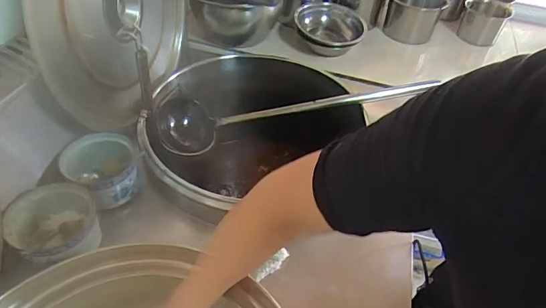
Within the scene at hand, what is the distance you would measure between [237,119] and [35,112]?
0.374 m

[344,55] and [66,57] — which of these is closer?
[66,57]

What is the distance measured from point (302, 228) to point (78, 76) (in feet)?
1.525

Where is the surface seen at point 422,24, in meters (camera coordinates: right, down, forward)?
(0.475, -0.411, 1.240)

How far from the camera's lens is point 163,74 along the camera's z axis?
90.7 cm

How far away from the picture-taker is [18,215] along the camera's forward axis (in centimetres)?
59.3

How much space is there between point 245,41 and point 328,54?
24.5cm

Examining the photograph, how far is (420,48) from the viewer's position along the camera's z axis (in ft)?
4.155

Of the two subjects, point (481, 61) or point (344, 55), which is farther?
point (481, 61)

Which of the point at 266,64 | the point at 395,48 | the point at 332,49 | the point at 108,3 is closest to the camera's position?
the point at 108,3

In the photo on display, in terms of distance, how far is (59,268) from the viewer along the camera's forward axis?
0.550m

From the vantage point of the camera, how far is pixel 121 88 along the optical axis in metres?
0.752

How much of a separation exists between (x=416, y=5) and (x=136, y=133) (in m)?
0.938

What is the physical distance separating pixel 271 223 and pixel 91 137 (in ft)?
1.363

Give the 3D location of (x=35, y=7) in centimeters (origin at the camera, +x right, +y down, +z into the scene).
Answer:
(-32.7, -20.3, 53.8)

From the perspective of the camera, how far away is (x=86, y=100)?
67.5 centimetres

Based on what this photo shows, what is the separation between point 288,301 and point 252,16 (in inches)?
28.93

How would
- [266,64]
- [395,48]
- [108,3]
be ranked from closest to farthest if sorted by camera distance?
[108,3] < [266,64] < [395,48]

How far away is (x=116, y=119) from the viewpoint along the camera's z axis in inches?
29.64

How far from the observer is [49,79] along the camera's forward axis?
602 millimetres

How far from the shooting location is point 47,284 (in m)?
0.544

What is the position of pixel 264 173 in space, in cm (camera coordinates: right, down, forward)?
(-2.4, 5.4, 111.0)

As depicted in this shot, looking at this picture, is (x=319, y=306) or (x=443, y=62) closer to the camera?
(x=319, y=306)
